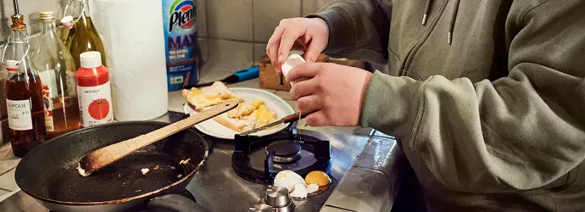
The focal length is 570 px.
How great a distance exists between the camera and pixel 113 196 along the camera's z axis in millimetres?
833

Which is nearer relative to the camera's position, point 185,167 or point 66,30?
point 185,167

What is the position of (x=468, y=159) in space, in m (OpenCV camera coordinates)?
(0.21, 0.06, 0.67)

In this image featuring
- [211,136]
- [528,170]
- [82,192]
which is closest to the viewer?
[528,170]

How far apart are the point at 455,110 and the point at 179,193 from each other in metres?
0.41

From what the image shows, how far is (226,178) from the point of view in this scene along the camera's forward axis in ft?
2.99

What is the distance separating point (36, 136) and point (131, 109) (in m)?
0.20

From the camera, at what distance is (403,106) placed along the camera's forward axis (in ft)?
2.30

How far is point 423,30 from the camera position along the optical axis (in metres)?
0.89

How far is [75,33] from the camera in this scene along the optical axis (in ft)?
3.61

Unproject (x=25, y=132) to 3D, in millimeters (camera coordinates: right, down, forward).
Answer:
(-454, 45, 965)

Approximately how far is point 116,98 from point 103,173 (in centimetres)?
25

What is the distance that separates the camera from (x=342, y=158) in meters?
0.98

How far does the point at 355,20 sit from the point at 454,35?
325 millimetres

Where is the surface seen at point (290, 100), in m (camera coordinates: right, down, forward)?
(0.00, -0.01, 1.28)

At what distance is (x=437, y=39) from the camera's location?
2.79 feet

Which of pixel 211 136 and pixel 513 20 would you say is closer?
pixel 513 20

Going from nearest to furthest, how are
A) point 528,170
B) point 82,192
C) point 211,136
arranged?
point 528,170, point 82,192, point 211,136

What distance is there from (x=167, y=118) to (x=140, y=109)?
0.06m

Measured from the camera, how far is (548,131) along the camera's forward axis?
63 centimetres

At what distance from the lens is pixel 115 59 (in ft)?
3.59

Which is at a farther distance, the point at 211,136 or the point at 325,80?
the point at 211,136

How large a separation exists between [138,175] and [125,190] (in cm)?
5
